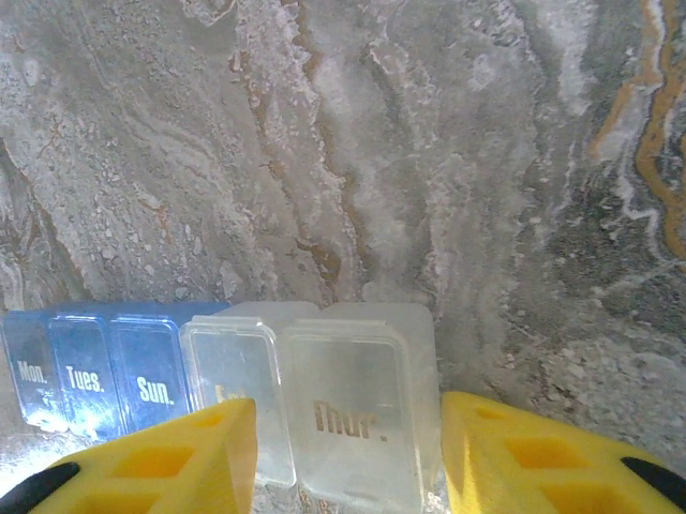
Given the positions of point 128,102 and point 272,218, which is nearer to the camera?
point 272,218

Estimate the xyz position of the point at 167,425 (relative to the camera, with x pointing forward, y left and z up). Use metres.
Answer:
(0.077, 0.033, -0.031)

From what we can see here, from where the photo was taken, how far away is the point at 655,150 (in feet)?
0.250

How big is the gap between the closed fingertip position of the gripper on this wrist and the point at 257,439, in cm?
2.1

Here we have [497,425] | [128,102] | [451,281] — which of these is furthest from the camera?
[128,102]

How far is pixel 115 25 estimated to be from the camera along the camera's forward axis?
0.140m

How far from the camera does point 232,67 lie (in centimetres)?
11.9

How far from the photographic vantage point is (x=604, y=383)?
0.083 m

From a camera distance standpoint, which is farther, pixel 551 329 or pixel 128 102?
pixel 128 102

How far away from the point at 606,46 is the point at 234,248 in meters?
0.101

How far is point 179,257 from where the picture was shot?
0.440 feet

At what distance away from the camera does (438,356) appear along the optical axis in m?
0.097

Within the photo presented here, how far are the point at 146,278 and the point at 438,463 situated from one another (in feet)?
0.357

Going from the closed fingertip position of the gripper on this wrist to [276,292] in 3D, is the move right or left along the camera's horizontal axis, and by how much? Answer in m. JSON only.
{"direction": "left", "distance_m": 0.020}

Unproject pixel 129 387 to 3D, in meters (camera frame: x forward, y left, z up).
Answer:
(0.109, 0.057, -0.034)

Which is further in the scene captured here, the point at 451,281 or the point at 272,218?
the point at 272,218

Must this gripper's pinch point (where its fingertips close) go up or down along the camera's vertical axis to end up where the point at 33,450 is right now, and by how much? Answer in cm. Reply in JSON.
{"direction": "down", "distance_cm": 5.0}

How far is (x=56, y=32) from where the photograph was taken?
0.155 meters

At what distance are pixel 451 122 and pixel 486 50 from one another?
1.6 cm

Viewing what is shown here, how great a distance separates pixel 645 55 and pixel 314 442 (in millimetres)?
99

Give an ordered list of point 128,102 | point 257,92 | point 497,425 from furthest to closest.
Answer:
point 128,102 > point 257,92 > point 497,425

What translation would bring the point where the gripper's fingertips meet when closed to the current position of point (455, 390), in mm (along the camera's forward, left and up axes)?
(3, -24, 5)

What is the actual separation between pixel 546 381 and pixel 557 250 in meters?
0.028

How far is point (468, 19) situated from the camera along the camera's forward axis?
0.089m

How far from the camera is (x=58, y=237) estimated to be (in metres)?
0.164

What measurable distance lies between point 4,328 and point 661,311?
0.178 m

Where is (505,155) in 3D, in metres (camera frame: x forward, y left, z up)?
(0.088, -0.034, 0.021)
